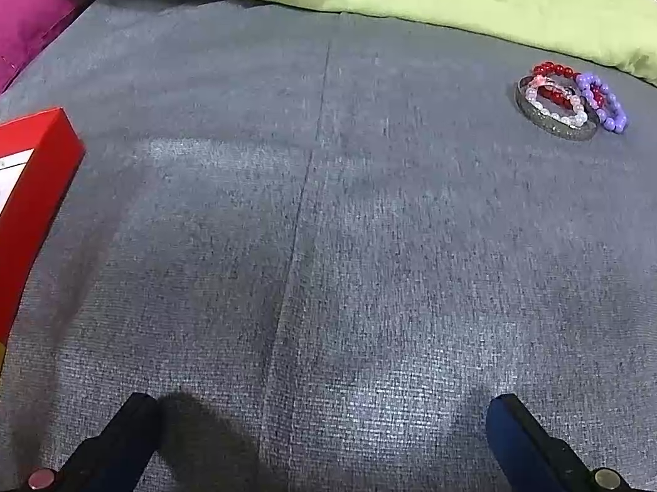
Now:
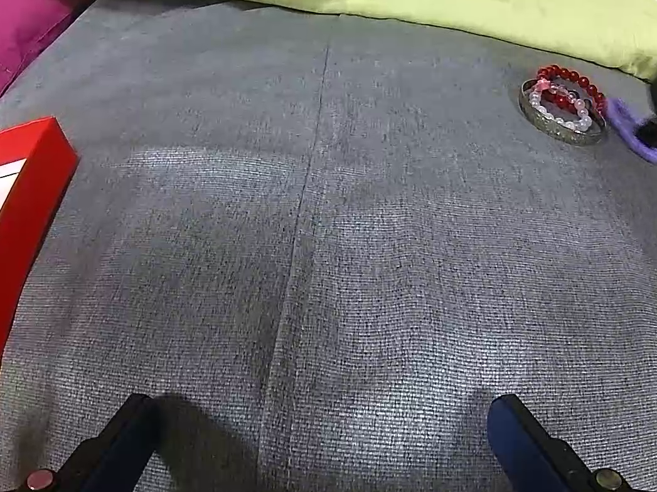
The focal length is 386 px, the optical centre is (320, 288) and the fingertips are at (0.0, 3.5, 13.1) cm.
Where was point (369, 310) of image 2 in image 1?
[369, 293]
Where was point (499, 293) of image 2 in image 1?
[495, 278]
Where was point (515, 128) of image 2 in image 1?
[513, 124]
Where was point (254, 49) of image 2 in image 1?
[256, 46]
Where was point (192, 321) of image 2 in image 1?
[198, 305]
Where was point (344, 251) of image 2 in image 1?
[345, 238]
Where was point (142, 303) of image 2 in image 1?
[148, 287]
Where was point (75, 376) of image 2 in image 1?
[80, 357]
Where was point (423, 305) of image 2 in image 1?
[421, 289]
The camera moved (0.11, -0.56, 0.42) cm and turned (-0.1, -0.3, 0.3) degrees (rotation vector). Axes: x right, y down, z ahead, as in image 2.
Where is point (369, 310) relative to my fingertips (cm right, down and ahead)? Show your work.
Match in image 1: (369, 293)
Lens distortion: small
With the camera's turn undone = (369, 293) rotated by (0.1, 0.3, -0.3) degrees = (371, 292)
Shift in y = 292 - 310 = -18 px
Pixels from centre = 292 - 288 = 4 px
Depth = (focal length * move down - pixels from centre * move ahead) / shift = (386 * (-0.56) - 4 * 0.42) / (-18) = (-216.16 - 1.68) / (-18) = -217.84 / (-18) = 12.1 cm
Right of the camera = (x - centre x) * depth / focal length = (369 - 320) * 12.1 / 386 = 1.5 cm
Down from the camera = (y - centre y) * depth / focal length = (310 - 288) * 12.1 / 386 = 0.7 cm
Offset = (right, down, depth) - fingertips = (1.5, 0.7, 12.1) - (0.0, 3.5, 13.1) = (1.5, -2.8, -1.0) cm
Would closing now pinch that exact spot? no
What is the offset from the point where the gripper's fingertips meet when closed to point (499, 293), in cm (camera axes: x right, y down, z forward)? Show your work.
Match in image 1: (495, 278)
Lens distortion: noticeable, but triangulation still works here
With the camera's turn undone = (495, 278) rotated by (0.1, 0.3, -0.3) degrees = (497, 276)
Shift in y = 276 - 293 = -17 px
Pixels from centre = 276 - 288 = -12 px
Depth = (focal length * move down - pixels from centre * move ahead) / shift = (386 * (-0.56) - (-12) * 0.42) / (-17) = (-216.16 - (-5.04)) / (-17) = -211.12 / (-17) = 12.4 cm
Right of the camera ~ 6.2 cm
Down from the camera ~ 0.2 cm
Offset = (right, down, depth) - fingertips = (6.2, 0.2, 12.4) - (0.0, 3.5, 13.1) = (6.2, -3.3, -0.7) cm
Would closing now pinch that exact spot? no
